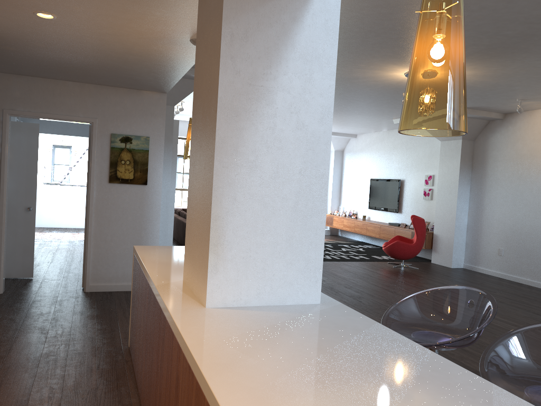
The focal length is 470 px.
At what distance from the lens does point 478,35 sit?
446 cm

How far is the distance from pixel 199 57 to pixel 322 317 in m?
1.53

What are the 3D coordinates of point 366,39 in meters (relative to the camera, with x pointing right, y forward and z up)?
(0.99, 4.82, 1.68)

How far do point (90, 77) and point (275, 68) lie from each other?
364cm

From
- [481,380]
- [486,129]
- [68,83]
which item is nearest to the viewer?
[481,380]

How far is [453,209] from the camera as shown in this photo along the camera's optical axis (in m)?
9.33

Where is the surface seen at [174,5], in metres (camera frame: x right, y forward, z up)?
(-0.58, 2.84, 1.20)

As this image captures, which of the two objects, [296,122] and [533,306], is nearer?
[296,122]

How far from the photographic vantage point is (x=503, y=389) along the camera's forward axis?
1483mm

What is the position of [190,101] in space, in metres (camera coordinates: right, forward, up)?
(-1.59, 9.39, 2.04)

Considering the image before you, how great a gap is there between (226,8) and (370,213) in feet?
35.9

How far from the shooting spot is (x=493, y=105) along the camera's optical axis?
790 centimetres

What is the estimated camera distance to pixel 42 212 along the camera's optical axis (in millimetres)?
11625

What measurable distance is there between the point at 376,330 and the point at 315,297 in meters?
0.45

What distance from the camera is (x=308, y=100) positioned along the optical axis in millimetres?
2319

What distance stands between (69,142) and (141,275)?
25.7 metres

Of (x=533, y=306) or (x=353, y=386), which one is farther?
(x=533, y=306)

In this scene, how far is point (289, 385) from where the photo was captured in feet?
4.64

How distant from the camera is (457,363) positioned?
408 centimetres

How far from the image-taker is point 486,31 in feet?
14.3

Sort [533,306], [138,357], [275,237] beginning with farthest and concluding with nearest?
[533,306] → [138,357] → [275,237]

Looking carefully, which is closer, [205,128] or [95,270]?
[205,128]

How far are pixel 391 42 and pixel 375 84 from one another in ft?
6.57
